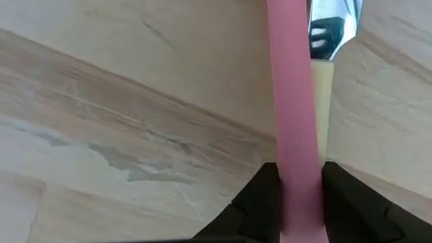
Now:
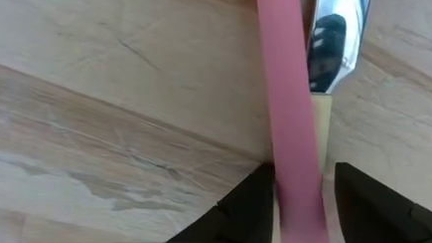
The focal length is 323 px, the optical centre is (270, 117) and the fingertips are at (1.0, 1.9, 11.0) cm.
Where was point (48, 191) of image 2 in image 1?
[68, 162]
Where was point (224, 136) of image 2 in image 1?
[235, 115]
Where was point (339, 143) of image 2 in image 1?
[337, 125]
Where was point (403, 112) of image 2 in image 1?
[397, 97]
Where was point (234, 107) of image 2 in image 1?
[245, 87]
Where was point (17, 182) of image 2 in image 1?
[41, 152]
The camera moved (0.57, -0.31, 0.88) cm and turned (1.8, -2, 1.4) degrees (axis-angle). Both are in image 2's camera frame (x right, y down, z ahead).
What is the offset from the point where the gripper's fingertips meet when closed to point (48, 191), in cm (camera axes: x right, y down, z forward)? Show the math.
Match in image 1: (68, 162)
Lens distortion: small
Corrected for the turn = (68, 162) rotated by (-1.8, 2, -1.4) degrees = (84, 176)
Parallax in x = 84 − 48 = 36 px
Pixels from centre = 84 − 270 = -186 px
Depth = (focal length × move right − pixels from centre × move ahead) / parallax = (323 × 0.57 − (-186) × 0.88) / 36 = (184.11 − (-163.68)) / 36 = 347.79 / 36 = 9.7 cm
Right of the camera ≈ -6.8 cm
Down from the camera ≈ 2.2 cm
From the fingertips = (right, down, depth) − fingertips = (-6.8, 2.2, 9.7) − (1.0, 1.9, 11.0) = (-7.8, 0.3, -1.3) cm
Between the fingers? no
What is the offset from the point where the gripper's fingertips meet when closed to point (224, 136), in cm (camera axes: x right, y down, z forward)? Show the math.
Match in image 1: (235, 115)
Lens distortion: small
Corrected for the turn = (235, 115) rotated by (-1.8, 2, -1.4) degrees = (246, 126)
Parallax in x = 246 − 224 = 22 px
Pixels from centre = 246 − 270 = -24 px
Depth = (focal length × move right − pixels from centre × move ahead) / parallax = (323 × 0.57 − (-24) × 0.88) / 22 = (184.11 − (-21.12)) / 22 = 205.23 / 22 = 9.3 cm
Right of the camera = (x − centre x) × depth / focal length = (224 − 270) × 9.3 / 323 = -1.3 cm
Down from the camera = (y − centre y) × depth / focal length = (136 − 117) × 9.3 / 323 = 0.5 cm
From the fingertips = (right, down, depth) − fingertips = (-1.3, 0.5, 9.3) − (1.0, 1.9, 11.0) = (-2.3, -1.4, -1.7) cm
Between the fingers? no
